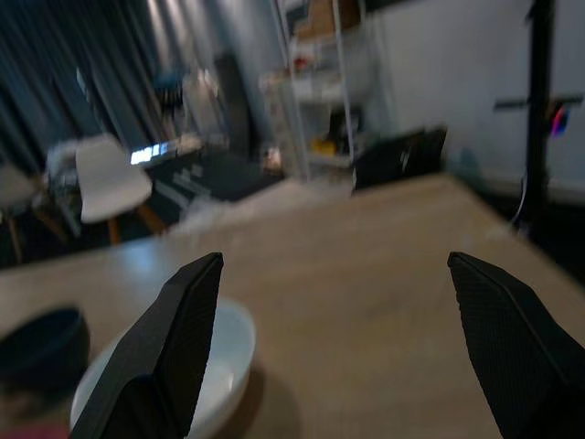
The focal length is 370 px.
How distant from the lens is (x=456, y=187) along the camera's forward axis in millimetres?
545

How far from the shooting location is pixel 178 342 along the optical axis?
0.236 feet

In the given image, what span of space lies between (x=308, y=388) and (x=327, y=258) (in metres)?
0.193

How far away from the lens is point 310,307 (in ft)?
1.286

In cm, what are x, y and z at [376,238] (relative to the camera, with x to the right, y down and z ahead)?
(10.9, 3.2, 48.2)

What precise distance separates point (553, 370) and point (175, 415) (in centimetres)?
6.9

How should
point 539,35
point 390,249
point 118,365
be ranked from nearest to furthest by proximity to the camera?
1. point 118,365
2. point 390,249
3. point 539,35

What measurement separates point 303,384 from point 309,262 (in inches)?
7.29

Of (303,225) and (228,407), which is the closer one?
(228,407)

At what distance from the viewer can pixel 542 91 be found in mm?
1047

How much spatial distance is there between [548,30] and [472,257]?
1188mm

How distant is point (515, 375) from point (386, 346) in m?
0.260

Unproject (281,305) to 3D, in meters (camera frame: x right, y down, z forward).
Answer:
(-0.011, 0.101, 0.405)

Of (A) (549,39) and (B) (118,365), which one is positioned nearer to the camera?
(B) (118,365)

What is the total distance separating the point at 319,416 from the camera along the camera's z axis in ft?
0.906

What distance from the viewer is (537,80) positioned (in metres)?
1.042

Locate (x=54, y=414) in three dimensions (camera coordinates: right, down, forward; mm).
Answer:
(-222, 188, 345)

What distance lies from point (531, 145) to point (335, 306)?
1.076 meters

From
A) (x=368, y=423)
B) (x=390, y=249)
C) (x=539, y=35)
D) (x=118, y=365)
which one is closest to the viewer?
(x=118, y=365)

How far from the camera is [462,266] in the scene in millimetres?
100

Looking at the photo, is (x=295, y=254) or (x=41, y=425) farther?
(x=295, y=254)

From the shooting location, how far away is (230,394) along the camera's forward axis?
0.267m

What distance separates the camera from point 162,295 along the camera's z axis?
0.081 metres
